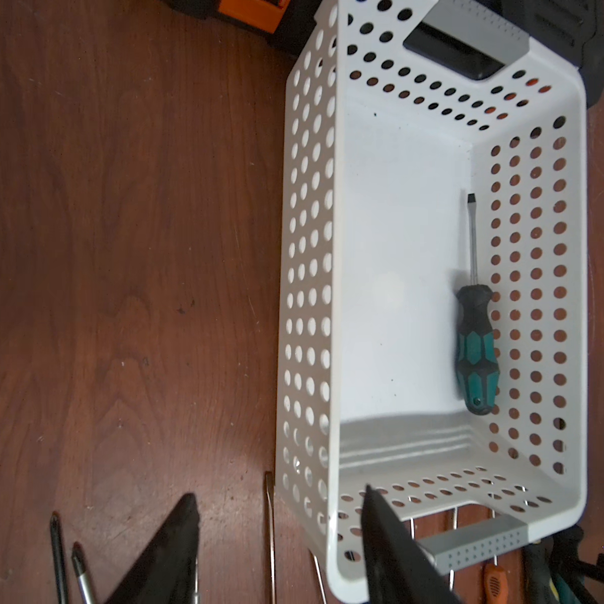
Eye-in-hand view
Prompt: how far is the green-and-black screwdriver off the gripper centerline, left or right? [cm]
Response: That's 15.9 centimetres to the right.

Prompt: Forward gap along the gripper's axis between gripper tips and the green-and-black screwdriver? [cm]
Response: It's 16.9 centimetres.

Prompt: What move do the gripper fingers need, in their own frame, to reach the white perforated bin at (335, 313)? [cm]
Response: 2.5 centimetres to the right, 1.7 centimetres up and 7.6 centimetres forward in the gripper frame.

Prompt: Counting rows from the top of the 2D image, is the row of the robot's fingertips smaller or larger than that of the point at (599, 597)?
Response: The row number is smaller for the robot's fingertips.

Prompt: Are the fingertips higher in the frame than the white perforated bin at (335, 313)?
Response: No.

